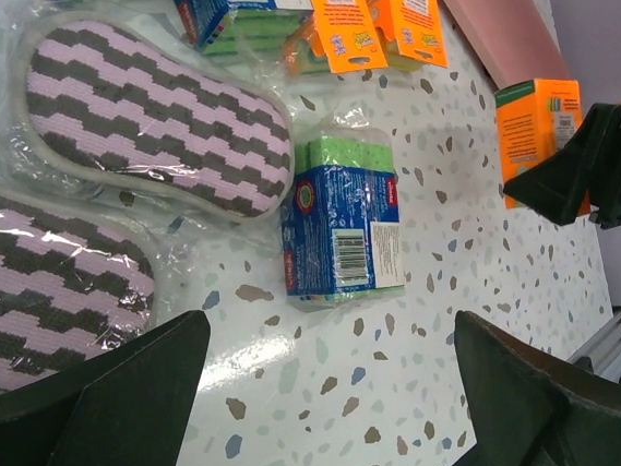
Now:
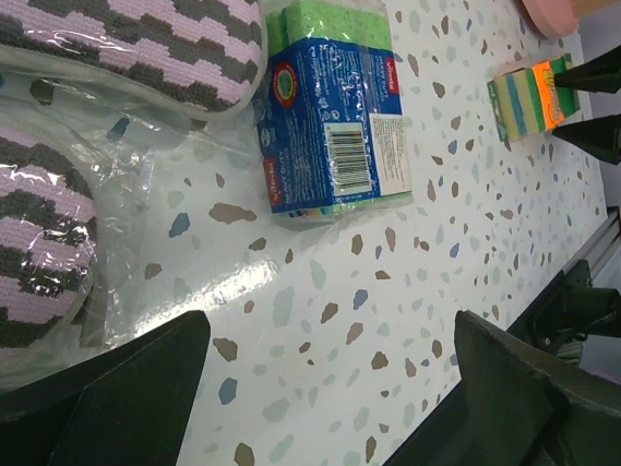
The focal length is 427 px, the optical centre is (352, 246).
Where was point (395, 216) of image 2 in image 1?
[395, 304]
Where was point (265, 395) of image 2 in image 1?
[265, 455]
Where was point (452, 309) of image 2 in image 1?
[446, 394]
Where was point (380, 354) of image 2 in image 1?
[373, 429]
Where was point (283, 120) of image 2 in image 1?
[301, 222]
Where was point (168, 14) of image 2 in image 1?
[224, 151]
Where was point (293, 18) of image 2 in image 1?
[315, 149]
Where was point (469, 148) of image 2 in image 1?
[468, 247]
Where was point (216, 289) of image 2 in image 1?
[234, 355]
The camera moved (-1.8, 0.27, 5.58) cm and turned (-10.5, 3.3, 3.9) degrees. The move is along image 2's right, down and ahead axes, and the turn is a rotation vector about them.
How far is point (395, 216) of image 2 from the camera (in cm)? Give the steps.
Same point in image 1: (395, 304)
Lens distortion: small
Corrected for the turn = (395, 304) rotated by (10.5, -3.3, -3.9) degrees = (371, 223)
Shift in x = 371 - 395 = -24 px
Pixels from centre = 371 - 352 = 19 px
Depth = (focal length * move right - pixels from centre * move ahead) / shift = (427 * (-1.8) - 19 * 5.58) / (-24) = (-768.6 - 106.02) / (-24) = -874.62 / (-24) = 36.4 cm
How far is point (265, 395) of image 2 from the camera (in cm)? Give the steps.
Same point in image 1: (265, 455)
Lens distortion: small
Corrected for the turn = (265, 455) rotated by (10.5, -3.3, -3.9) degrees = (257, 373)
Shift in y = 373 - 395 = -22 px
Pixels from centre = 373 - 246 = 127 px
Depth = (focal length * move down - pixels from centre * move ahead) / shift = (427 * 0.27 - 127 * 5.58) / (-22) = (115.29 - 708.66) / (-22) = -593.37 / (-22) = 27.0 cm
